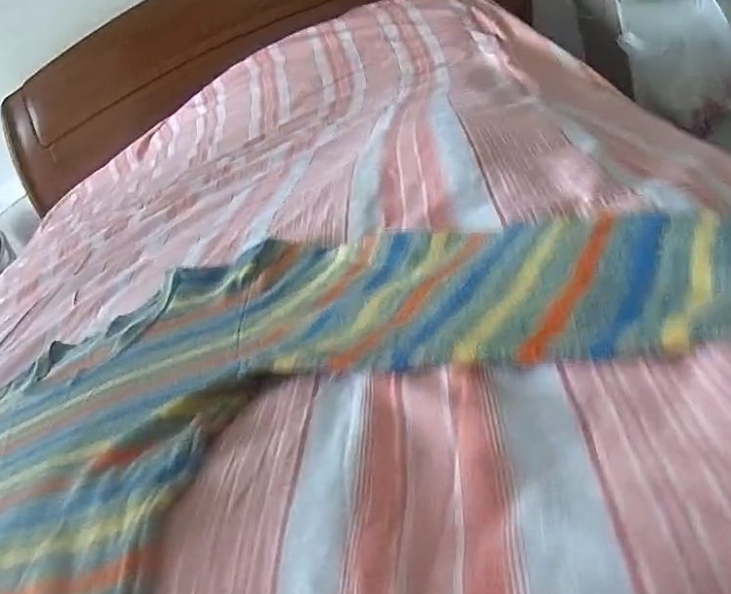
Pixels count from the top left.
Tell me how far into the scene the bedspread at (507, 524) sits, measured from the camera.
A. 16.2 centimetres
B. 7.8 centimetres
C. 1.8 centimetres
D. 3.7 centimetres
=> A
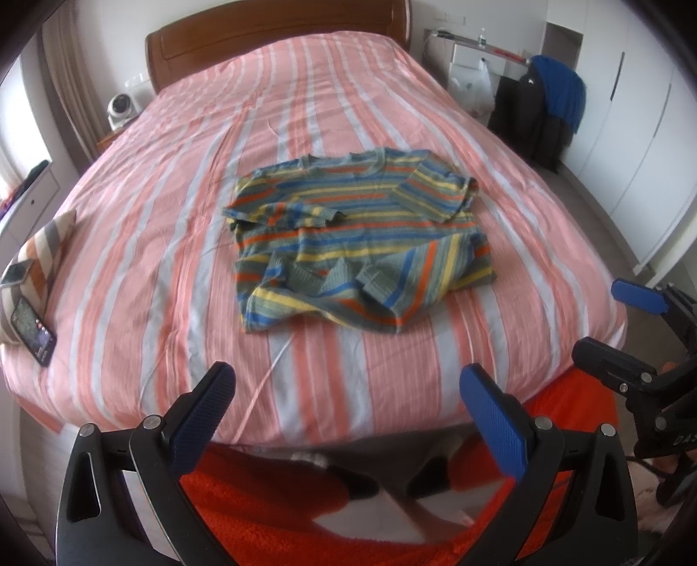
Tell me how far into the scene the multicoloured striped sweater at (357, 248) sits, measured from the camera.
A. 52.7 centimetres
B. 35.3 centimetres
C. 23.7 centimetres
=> B
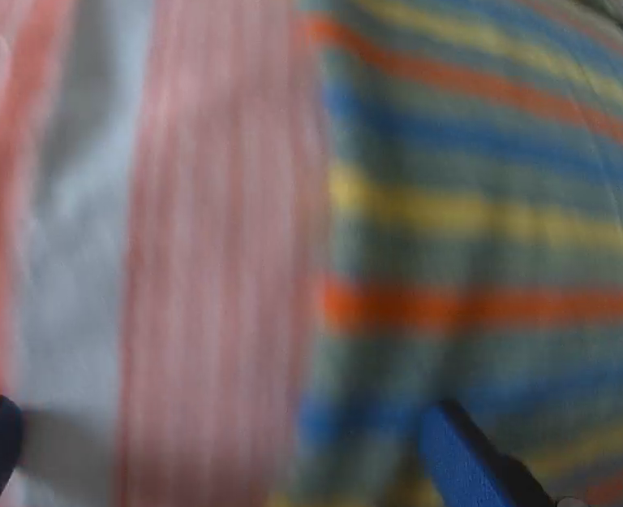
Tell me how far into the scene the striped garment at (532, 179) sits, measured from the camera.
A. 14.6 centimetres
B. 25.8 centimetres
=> A
